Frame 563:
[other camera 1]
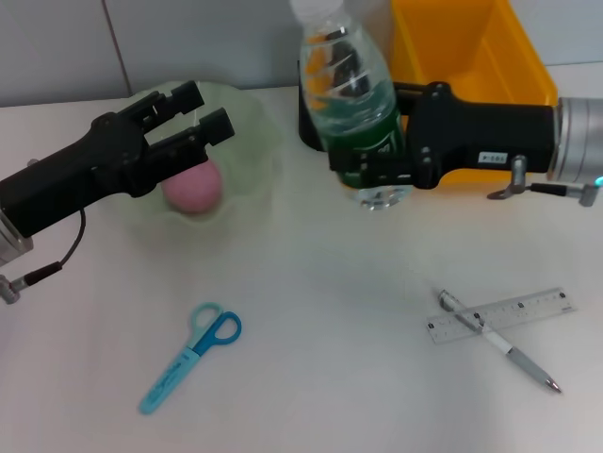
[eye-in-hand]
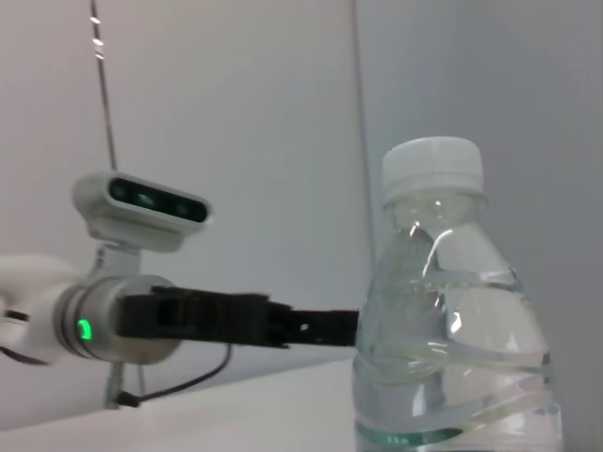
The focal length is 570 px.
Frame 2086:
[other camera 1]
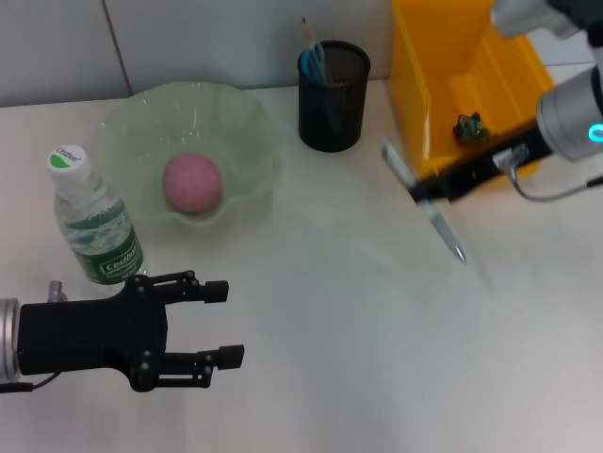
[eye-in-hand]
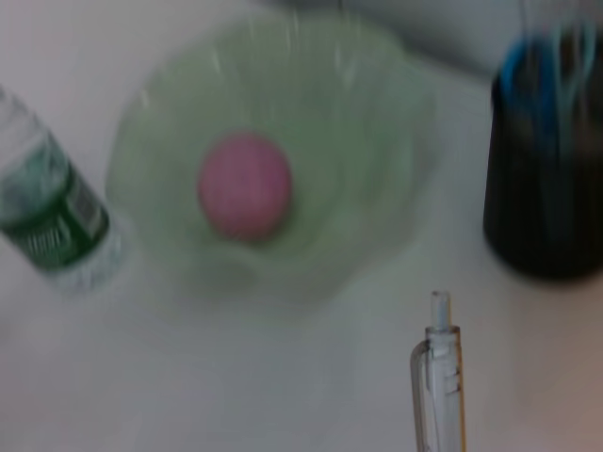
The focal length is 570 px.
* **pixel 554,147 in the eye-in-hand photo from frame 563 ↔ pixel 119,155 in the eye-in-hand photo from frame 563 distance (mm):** 530
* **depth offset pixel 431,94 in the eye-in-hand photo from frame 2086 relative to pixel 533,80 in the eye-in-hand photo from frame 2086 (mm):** 143
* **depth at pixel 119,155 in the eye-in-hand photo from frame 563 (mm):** 763
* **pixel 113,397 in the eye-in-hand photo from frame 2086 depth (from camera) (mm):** 348
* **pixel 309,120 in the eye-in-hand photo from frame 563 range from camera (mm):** 836
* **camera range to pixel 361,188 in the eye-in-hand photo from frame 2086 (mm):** 399
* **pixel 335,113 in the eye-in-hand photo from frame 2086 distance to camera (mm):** 433
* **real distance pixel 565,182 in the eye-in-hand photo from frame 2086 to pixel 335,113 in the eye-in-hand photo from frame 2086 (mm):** 199
